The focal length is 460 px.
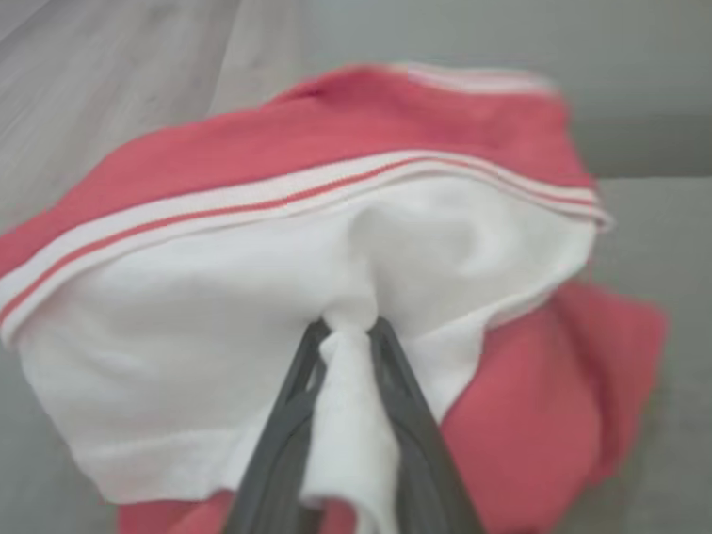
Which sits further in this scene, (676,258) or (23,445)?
(676,258)

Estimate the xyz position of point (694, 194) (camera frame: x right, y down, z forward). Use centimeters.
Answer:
(19.4, -4.2, 26.4)

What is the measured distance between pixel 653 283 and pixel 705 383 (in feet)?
0.17

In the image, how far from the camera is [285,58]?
130.0 cm

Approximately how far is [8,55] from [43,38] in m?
0.13

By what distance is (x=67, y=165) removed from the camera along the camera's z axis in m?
0.93

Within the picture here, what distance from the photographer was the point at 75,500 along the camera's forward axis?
14.4 cm

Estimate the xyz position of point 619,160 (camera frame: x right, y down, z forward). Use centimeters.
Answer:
(22.7, -9.2, 40.2)

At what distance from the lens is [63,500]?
0.14m

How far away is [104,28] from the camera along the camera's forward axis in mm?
1463

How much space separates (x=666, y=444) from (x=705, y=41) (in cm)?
47.9

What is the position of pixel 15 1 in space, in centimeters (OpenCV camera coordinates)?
(-127.0, -99.4, 168.1)

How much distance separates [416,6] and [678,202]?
0.38 metres

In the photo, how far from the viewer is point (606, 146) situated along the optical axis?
398 mm

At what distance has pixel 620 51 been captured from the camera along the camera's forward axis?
437 mm

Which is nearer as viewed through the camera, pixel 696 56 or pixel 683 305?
pixel 683 305

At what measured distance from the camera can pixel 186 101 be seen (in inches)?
44.24

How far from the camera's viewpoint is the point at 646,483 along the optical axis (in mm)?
142

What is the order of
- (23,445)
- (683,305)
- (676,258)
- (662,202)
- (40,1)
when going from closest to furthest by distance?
(23,445) < (683,305) < (676,258) < (662,202) < (40,1)

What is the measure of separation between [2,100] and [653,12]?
1368 mm

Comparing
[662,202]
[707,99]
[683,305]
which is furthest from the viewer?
[707,99]

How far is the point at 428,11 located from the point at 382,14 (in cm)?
5.1

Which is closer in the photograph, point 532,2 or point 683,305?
point 683,305
